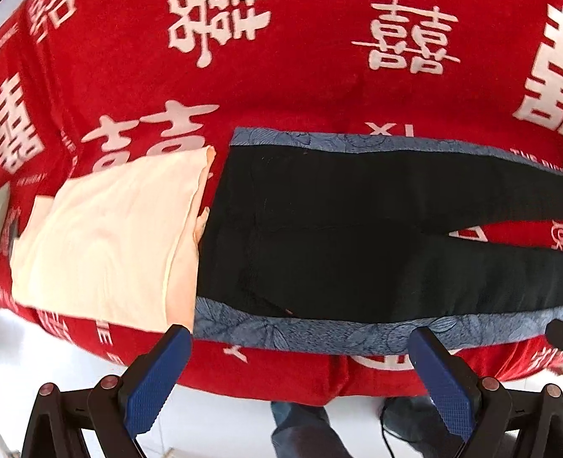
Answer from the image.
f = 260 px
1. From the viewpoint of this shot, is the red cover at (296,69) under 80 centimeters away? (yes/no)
yes
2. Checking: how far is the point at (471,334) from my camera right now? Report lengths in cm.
26.4
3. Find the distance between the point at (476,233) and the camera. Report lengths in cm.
31.3
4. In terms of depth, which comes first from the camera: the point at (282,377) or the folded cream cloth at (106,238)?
point at (282,377)
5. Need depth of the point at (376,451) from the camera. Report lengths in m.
0.644
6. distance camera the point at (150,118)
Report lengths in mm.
455
